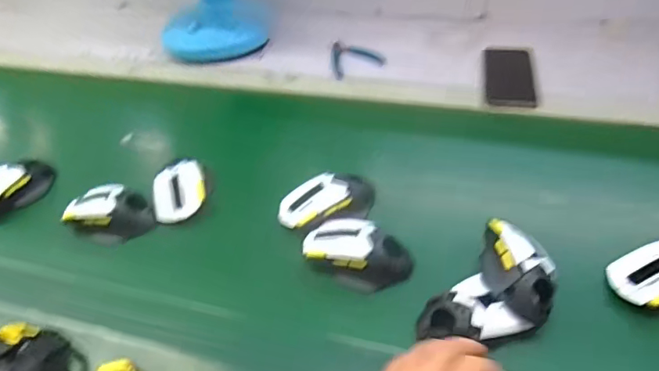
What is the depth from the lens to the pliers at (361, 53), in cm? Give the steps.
Opposite edges: (330, 60), (385, 60)
Real size parallel to the image plane ≈ 9.6 cm
Size in pixels = 385 - 330 = 55 px
Focal length ≈ 510 px
Distance = focal length × real size / size in pixels = 510 × 9.6 / 55 = 89.0 cm
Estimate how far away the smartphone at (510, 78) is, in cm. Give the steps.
Opposite edges: (510, 49), (510, 106)
Real size parallel to the image plane ≈ 8.9 cm
Size in pixels = 106 - 49 = 57 px
Distance = focal length × real size / size in pixels = 510 × 8.9 / 57 = 79.6 cm
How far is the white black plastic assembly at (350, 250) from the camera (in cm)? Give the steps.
Opposite edges: (314, 228), (407, 279)
Real size parallel to the image plane ≈ 11.7 cm
Size in pixels = √((407 - 314)² + (279 - 228)²) = 106 px
Distance = focal length × real size / size in pixels = 510 × 11.7 / 106 = 56.3 cm
